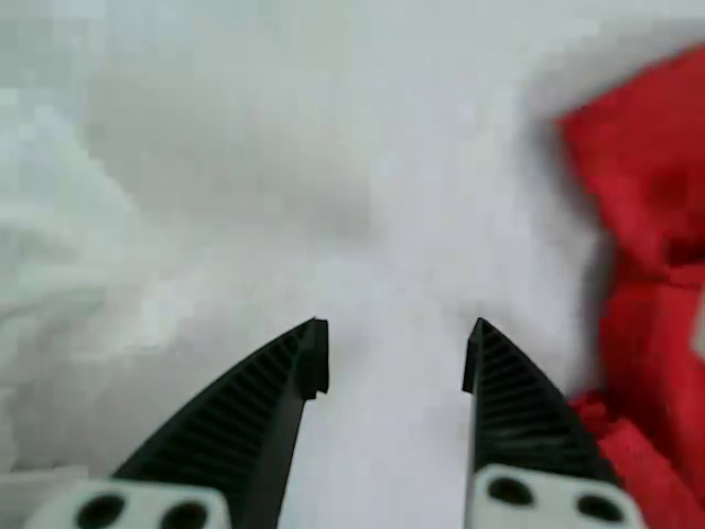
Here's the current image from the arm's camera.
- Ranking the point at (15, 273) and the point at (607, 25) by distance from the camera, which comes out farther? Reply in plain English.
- The point at (15, 273) sits farther back.
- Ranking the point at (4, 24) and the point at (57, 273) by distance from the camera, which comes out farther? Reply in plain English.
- The point at (57, 273) sits farther back.
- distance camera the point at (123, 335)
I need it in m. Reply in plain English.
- It's 0.172 metres away.
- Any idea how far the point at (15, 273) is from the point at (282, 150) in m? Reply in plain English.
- Somewhere around 0.096 metres.
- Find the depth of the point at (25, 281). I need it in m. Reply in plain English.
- That's 0.164 metres.
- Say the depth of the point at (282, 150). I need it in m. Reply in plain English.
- Estimated at 0.153 metres.
